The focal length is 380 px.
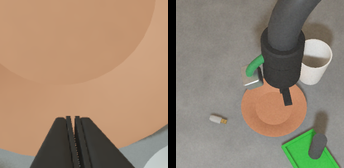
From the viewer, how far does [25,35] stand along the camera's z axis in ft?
0.534

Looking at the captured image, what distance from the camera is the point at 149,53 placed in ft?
0.557

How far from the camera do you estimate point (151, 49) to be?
0.555 ft

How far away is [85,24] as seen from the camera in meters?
0.164

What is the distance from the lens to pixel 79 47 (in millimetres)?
168
